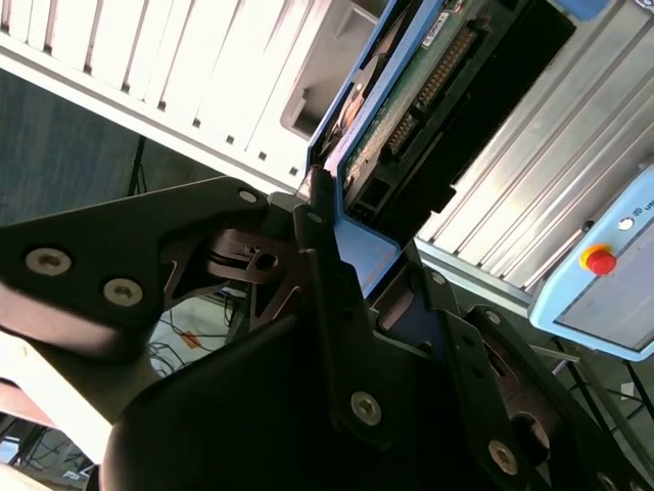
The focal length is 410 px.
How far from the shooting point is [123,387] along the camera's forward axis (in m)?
0.068

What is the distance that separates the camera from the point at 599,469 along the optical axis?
0.273ft

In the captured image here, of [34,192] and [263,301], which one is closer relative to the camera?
[263,301]

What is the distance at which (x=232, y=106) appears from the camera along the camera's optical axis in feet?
1.432

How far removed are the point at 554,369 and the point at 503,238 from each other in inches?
57.13

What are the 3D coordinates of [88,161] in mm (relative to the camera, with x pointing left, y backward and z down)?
(793, -1340, -274)

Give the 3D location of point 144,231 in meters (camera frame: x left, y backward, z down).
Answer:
(0.038, -0.084, -0.002)

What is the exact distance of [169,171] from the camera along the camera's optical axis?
1337 millimetres

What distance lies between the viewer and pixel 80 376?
67 mm

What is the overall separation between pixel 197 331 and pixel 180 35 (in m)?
1.324

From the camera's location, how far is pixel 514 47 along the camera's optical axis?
0.101 meters

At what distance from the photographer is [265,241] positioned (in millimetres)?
111

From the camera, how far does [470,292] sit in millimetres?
612

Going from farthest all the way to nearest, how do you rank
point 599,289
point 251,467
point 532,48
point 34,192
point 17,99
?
point 34,192 > point 17,99 > point 599,289 > point 532,48 > point 251,467

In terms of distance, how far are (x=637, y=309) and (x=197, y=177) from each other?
1.212 metres

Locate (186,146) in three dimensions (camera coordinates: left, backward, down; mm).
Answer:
(158, -459, -110)

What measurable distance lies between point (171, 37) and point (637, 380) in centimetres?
219.9

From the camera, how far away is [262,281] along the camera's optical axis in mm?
116

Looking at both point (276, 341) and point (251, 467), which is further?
point (276, 341)

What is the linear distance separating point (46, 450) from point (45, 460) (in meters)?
0.106

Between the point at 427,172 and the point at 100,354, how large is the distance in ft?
0.312

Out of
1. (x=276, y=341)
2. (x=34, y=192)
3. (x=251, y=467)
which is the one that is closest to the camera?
(x=251, y=467)

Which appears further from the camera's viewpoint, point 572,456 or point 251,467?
point 572,456
